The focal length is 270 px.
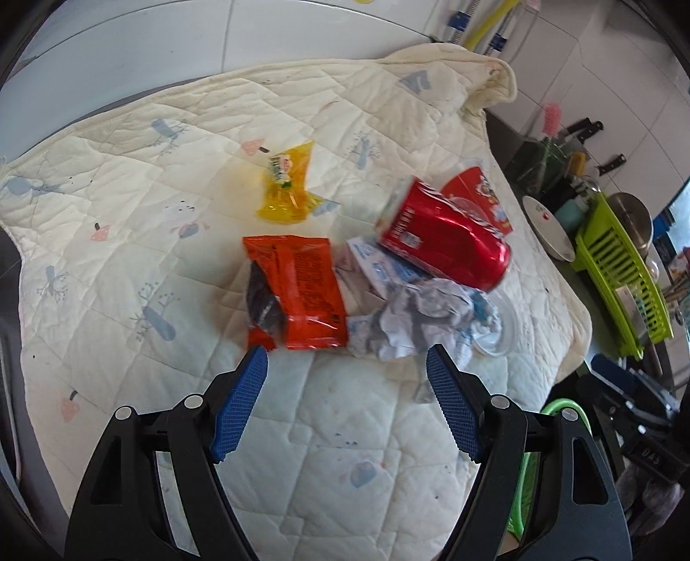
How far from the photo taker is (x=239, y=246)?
239mm

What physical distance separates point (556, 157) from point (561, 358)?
0.540 meters

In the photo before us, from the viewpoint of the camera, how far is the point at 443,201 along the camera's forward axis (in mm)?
186

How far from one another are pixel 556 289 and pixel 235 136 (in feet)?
1.825

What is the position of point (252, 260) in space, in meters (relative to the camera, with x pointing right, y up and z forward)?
(-0.076, 0.015, 0.204)

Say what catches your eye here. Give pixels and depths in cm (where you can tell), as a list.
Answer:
- lime dish rack [621, 276]
- yellow wrapper [289, 186]: 24.4 cm
- red soda can [444, 237]: 18.8 cm
- cream quilted cloth [130, 242]: 20.0 cm
- orange wrapper [302, 294]: 21.0 cm

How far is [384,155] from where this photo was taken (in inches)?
13.86

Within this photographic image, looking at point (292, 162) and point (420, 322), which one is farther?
point (292, 162)

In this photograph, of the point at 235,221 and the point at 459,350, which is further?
the point at 235,221

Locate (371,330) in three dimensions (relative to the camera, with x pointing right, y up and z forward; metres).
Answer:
(0.019, -0.041, 0.208)

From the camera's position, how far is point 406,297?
0.647ft

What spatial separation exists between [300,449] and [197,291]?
0.153 meters

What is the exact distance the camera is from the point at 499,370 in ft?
0.823

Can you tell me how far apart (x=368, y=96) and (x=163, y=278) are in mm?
348

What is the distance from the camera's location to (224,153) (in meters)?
0.264

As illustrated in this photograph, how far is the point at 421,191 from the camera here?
18.5cm

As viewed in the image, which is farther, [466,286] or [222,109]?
[222,109]

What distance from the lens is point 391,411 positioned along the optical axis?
0.200m
